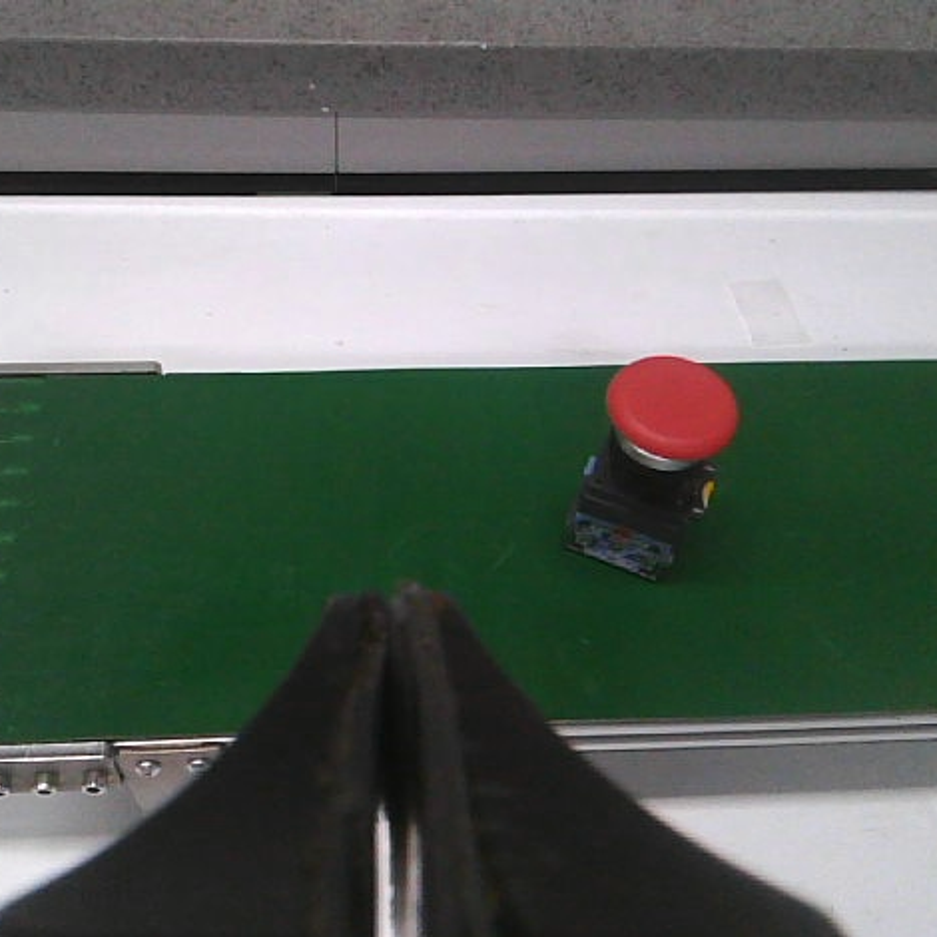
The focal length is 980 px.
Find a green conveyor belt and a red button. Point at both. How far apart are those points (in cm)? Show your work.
Green conveyor belt: at (138, 539), depth ≈ 33.8 cm
Red button: at (670, 403), depth ≈ 29.7 cm
Gap in the image plane ≈ 17.8 cm
Depth gap = 33.8 - 29.7 = 4.1 cm
Straight-line distance = √(gap in the image plane² + depth gap²) = √(17.8² + 4.1²) = 18.3 cm
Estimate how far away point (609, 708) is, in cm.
30.5
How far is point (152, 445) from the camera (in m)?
0.364
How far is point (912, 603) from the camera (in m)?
0.331
